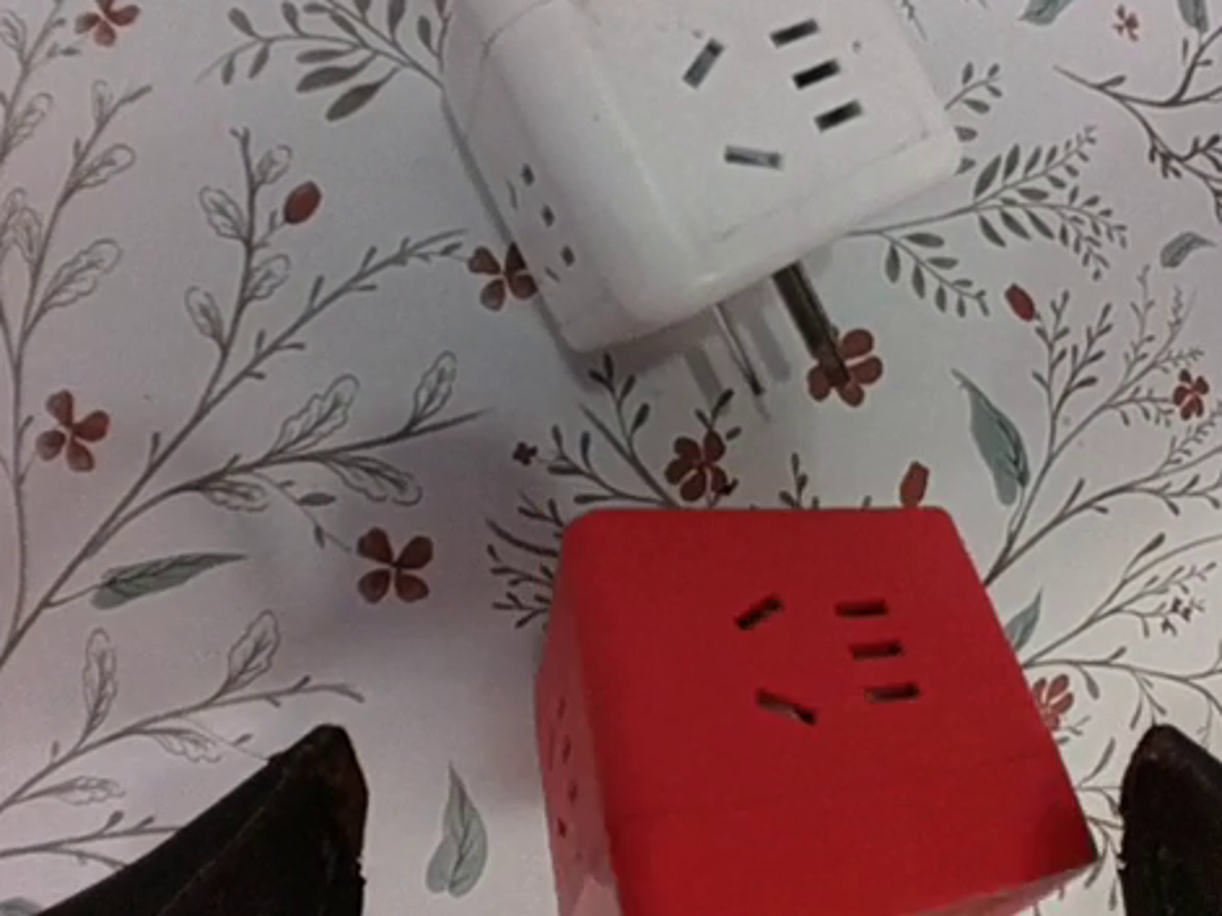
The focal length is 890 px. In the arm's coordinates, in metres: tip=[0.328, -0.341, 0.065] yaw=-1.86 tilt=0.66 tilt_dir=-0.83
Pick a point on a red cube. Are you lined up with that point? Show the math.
Red cube: pixel (805, 771)
Going straight down, the gripper lands at: (743, 797)
Error right in the picture ≈ 0.005 m
Error up in the picture ≈ 0.006 m
Picture right, in the arm's axes = (cos(yaw), sin(yaw)) = (cos(-1.86), sin(-1.86)) = (-0.285, -0.958)
Picture up, in the arm's axes = (-sin(yaw), cos(yaw)) = (0.958, -0.285)
Move = error right · picture right + error up · picture up = 0.005 · (-0.285, -0.958) + 0.006 · (0.958, -0.285) = (0.004, -0.006) m
Target = tip + move = (0.328, -0.341) + (0.004, -0.006) = (0.332, -0.347) m
Length of the move = √(0.004² + (-0.006)²) = 0.007 m
Lined up (within 0.02 m)? 0.007 < 0.02, so yes
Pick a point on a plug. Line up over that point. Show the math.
Plug: pixel (688, 97)
Going straight down, the gripper lands at: (743, 797)
Error right in the picture ≈ -0.005 m
Error up in the picture ≈ 0.084 m
Picture right, in the arm's axes = (cos(yaw), sin(yaw)) = (cos(-1.86), sin(-1.86)) = (-0.285, -0.958)
Picture up, in the arm's axes = (-sin(yaw), cos(yaw)) = (0.958, -0.285)
Move = error right · picture right + error up · picture up = -0.005 · (-0.285, -0.958) + 0.084 · (0.958, -0.285) = (0.082, -0.019) m
Target = tip + move = (0.328, -0.341) + (0.082, -0.019) = (0.410, -0.360) m
Length of the move = √(0.082² + (-0.019)²) = 0.084 m
Lined up before moving (within 0.02 m)? 0.084 ≥ 0.02, so no
